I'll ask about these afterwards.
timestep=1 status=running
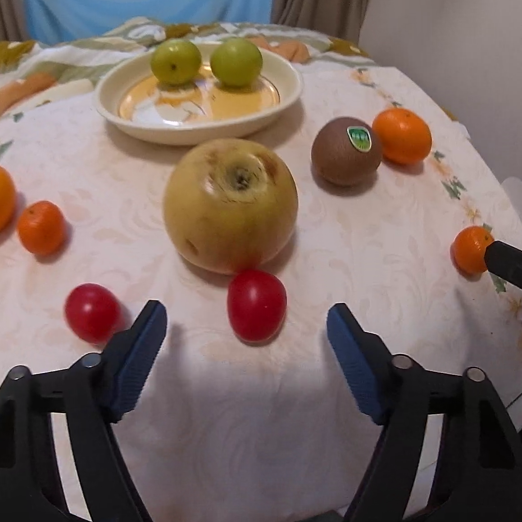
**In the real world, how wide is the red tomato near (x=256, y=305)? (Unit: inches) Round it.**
1in.

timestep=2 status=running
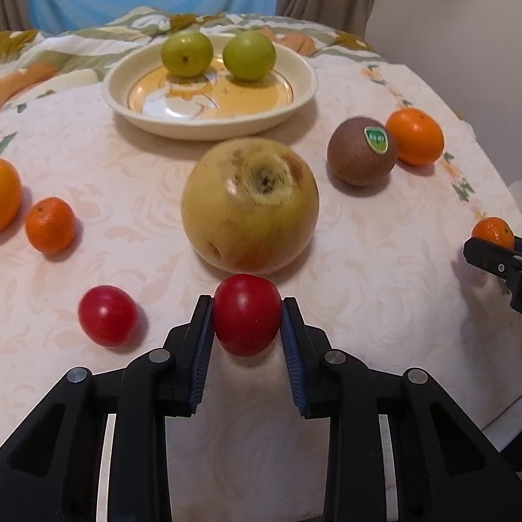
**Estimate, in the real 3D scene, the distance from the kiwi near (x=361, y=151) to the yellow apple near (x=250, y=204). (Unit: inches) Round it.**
4in.

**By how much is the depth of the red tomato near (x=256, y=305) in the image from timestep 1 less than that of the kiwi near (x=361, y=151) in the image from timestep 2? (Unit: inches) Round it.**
2in.

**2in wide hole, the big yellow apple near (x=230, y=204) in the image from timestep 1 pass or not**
No.

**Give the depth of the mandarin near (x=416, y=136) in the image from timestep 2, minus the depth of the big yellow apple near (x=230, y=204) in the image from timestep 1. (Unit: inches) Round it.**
3in.

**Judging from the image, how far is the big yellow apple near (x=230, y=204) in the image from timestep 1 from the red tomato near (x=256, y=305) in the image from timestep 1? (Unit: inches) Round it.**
2in.

